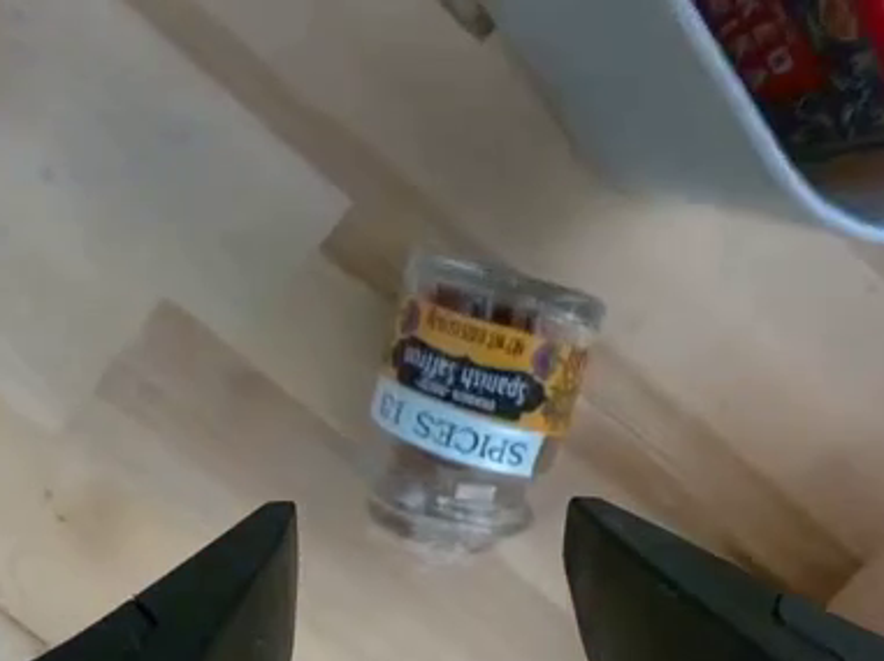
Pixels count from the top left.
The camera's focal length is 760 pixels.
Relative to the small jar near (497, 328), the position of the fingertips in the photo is lower.
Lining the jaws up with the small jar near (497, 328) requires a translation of 1.2 cm to the right and 2.1 cm up.
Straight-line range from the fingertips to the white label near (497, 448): 3.6 cm.
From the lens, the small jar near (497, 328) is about 13.8 cm away.
